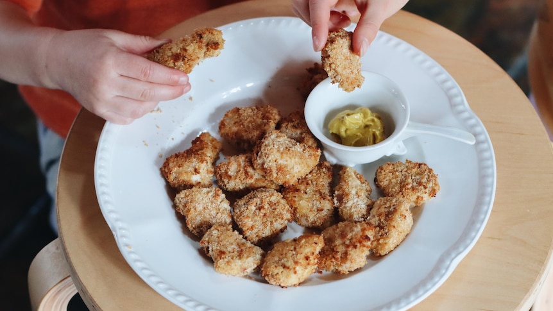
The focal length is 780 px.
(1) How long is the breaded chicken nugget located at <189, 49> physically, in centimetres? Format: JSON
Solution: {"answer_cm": 5.2}
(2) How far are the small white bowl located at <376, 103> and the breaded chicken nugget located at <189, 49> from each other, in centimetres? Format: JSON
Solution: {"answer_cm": 13.4}
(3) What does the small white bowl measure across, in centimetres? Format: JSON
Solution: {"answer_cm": 6.3}
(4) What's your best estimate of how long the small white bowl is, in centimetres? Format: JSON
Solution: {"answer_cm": 11.6}
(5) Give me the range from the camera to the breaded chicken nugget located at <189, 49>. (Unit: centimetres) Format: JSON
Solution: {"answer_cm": 52.3}
